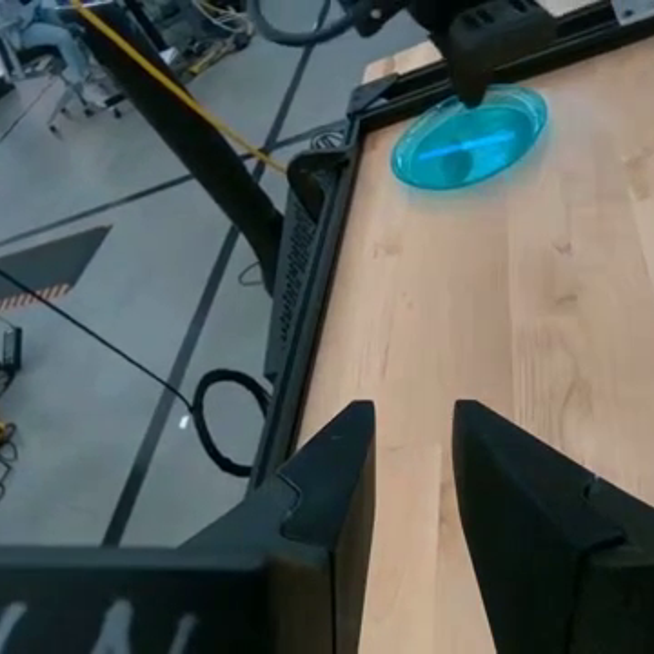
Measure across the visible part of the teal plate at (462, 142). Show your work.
Real size ≈ 15.6 cm
Opposite edges: (391, 164), (546, 112)
Size in pixels = √((546 - 391)² + (164 - 112)²) = 163 px
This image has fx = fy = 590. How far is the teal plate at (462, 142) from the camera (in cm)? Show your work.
Distance = focal length × real size / size in pixels = 590 × 15.6 / 163 = 56.5 cm
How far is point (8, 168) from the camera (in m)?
4.799
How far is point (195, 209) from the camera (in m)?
2.915
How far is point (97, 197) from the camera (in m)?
3.570
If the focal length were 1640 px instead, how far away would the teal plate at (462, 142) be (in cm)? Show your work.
Distance = focal length × real size / size in pixels = 1640 × 15.6 / 163 = 157.0 cm
